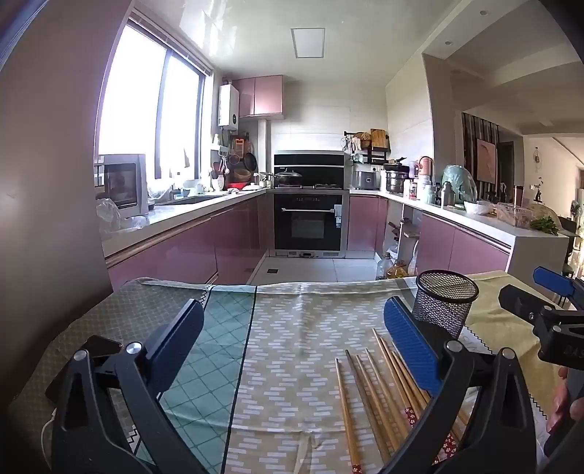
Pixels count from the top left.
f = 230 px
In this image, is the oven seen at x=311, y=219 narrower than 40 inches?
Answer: Yep
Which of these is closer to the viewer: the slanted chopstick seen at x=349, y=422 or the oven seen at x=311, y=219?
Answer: slanted chopstick
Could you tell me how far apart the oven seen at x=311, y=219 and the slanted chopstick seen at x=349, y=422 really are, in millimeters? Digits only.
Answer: 2351
